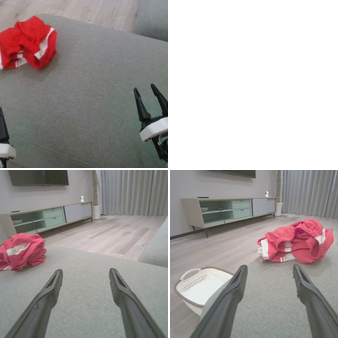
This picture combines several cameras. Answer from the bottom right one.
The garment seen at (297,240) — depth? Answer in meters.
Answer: The depth is 0.326 meters.
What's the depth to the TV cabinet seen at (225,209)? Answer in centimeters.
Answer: It's roughly 178.2 centimeters from the lens.
